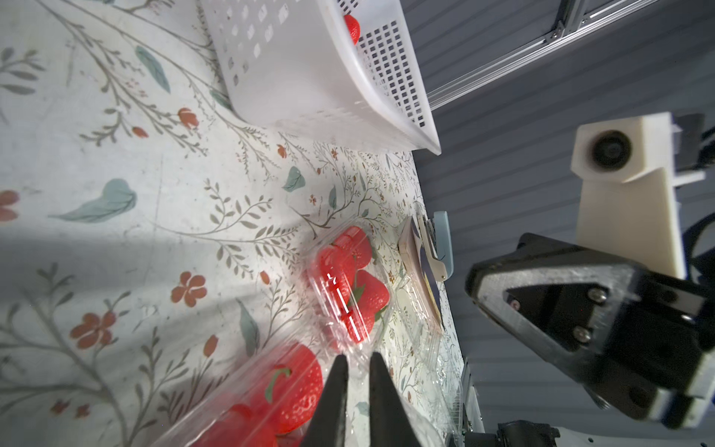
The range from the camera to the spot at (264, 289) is 166 millimetres.
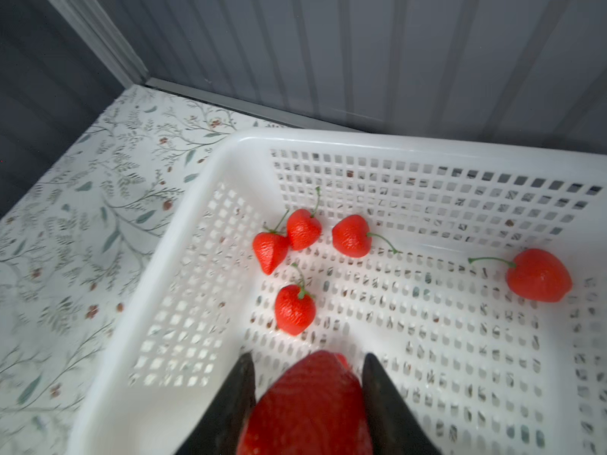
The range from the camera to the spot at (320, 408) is 75 millimetres.
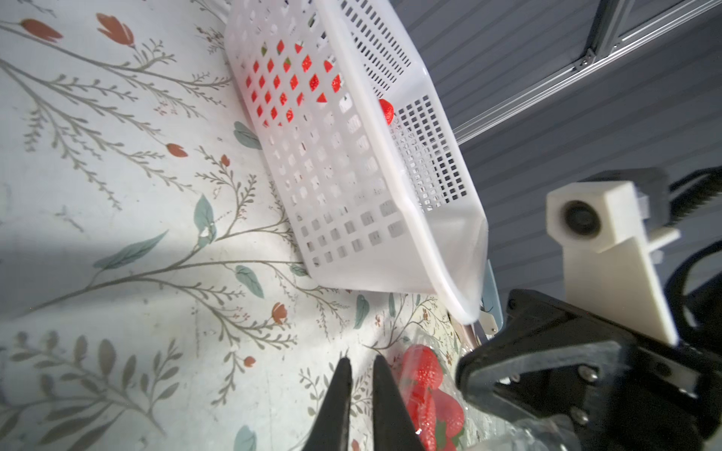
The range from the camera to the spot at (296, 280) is 177 millimetres.
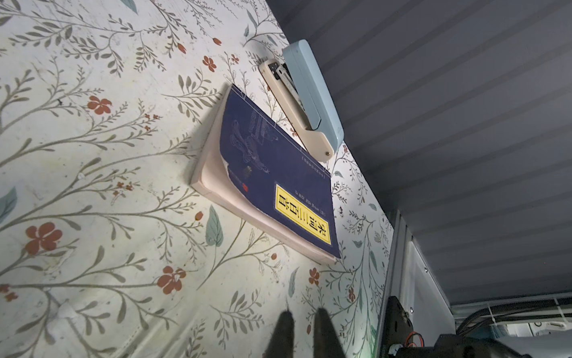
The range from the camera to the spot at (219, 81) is 297 millimetres.
